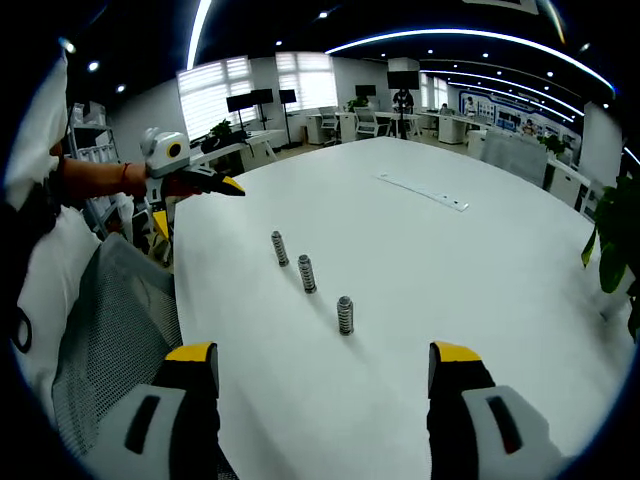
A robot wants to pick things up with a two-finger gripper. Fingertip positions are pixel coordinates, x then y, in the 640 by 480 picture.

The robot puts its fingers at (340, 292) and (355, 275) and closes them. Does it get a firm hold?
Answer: No

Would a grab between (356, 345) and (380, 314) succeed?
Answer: No

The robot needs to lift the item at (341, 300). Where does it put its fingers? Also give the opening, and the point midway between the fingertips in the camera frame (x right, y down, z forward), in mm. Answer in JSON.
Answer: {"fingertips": [[336, 328], [354, 306]], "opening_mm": 33, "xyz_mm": [24, 74, 216]}

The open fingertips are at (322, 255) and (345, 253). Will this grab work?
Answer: No

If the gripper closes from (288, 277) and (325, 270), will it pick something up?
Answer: Yes

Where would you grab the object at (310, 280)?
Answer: [[290, 277], [324, 272]]

